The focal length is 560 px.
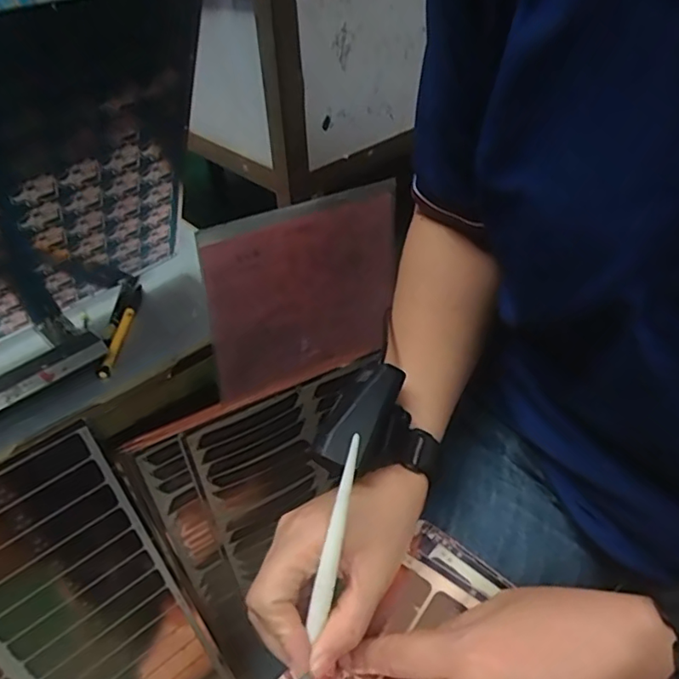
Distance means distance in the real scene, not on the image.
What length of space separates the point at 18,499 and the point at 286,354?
27.2 centimetres

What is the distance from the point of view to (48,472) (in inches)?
18.39

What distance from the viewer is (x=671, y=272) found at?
220 millimetres

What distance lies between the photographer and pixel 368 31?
0.520m

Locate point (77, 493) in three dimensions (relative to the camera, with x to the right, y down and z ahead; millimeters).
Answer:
(-231, 135, 490)

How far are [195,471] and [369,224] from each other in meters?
0.321

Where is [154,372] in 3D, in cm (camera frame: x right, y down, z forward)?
(-16.8, 3.0, 50.6)

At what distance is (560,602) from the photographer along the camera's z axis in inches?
10.25

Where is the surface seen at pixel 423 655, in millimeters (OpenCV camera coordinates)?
(39, 148, 261)

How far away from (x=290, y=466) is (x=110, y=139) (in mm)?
403

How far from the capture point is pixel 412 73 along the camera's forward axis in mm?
581

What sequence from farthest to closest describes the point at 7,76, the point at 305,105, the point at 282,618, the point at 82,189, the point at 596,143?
the point at 305,105
the point at 82,189
the point at 7,76
the point at 282,618
the point at 596,143

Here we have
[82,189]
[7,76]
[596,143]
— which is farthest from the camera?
[82,189]

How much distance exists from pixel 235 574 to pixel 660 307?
2.047 feet

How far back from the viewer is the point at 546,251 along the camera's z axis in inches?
10.32

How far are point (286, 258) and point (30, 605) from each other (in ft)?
1.273

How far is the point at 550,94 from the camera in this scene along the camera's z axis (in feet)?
0.748

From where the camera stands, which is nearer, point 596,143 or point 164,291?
point 596,143

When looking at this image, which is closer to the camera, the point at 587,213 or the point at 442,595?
the point at 587,213

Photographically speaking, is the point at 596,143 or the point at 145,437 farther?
the point at 145,437

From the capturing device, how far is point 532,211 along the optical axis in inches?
10.09

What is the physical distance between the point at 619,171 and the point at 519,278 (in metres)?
0.079

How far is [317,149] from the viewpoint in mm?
544
